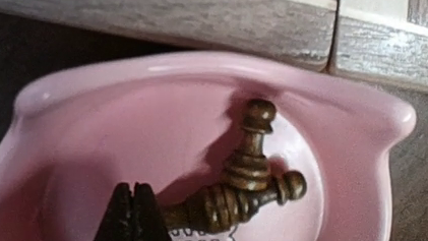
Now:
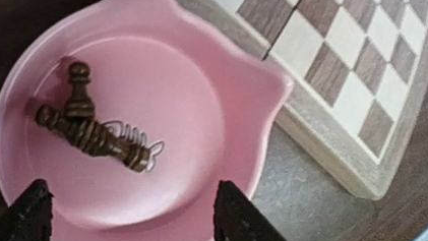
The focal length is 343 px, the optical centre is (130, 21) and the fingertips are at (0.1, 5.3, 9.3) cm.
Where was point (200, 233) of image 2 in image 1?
out of view
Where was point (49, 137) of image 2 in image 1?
out of view
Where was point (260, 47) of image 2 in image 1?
[321, 14]
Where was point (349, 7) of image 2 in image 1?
out of view
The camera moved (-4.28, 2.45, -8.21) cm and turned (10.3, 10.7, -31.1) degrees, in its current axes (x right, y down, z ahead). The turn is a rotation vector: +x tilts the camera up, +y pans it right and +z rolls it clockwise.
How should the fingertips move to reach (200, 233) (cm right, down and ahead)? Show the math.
In image 1: out of view, so can't triangulate
Depth by eye ≈ 14.1 cm
Right of the camera ≈ 3.4 cm
Down from the camera ≈ 10.2 cm
From the fingertips = (right, down, depth) - fingertips = (3.4, 10.2, 14.1) - (0.1, 5.3, 9.3) = (3.3, 4.9, 4.8) cm
Would the fingertips close on that exact spot? no
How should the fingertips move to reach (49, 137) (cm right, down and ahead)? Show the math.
In image 1: out of view, so can't triangulate
Depth by eye ≈ 16.1 cm
Right of the camera ≈ -4.1 cm
Down from the camera ≈ 5.8 cm
From the fingertips = (right, down, depth) - fingertips = (-4.1, 5.8, 16.1) - (0.1, 5.3, 9.3) = (-4.2, 0.5, 6.8) cm
Would the fingertips close on that exact spot? no
